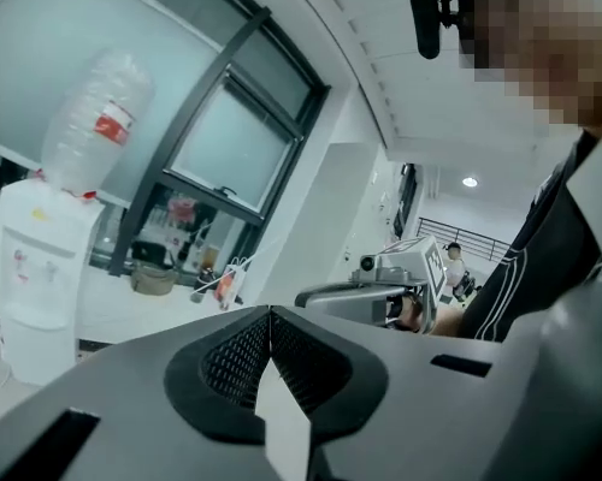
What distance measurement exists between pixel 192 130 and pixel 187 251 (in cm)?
88.1

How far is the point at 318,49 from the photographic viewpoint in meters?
1.06

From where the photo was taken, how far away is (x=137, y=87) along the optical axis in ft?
0.90

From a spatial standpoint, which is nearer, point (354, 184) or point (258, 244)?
point (354, 184)

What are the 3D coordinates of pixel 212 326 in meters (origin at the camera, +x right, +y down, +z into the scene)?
(-0.040, 0.043, 0.077)

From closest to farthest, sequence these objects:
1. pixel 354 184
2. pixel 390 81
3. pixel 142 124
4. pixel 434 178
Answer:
pixel 142 124 → pixel 354 184 → pixel 390 81 → pixel 434 178

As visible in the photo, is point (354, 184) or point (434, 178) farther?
point (434, 178)

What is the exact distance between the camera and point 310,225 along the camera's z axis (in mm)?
1215

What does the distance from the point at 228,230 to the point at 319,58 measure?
174.5 centimetres

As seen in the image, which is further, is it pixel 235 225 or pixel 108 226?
pixel 235 225

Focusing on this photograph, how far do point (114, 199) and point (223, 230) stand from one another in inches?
32.21

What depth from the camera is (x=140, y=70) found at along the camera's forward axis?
24.8 centimetres

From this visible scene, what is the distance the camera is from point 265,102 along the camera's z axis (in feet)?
3.44

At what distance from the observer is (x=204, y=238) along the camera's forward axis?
127.5cm

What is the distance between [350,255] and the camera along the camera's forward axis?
116.7cm

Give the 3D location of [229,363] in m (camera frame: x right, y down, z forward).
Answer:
(-0.028, 0.055, 0.068)

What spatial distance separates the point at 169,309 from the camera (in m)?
0.82

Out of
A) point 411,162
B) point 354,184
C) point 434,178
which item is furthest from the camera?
point 434,178

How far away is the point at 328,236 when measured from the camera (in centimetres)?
113.0

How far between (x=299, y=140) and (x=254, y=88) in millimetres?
569

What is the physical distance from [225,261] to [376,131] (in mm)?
2172

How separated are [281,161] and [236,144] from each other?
42.9 centimetres

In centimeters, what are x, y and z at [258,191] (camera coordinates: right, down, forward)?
(-33.3, -38.4, 135.9)
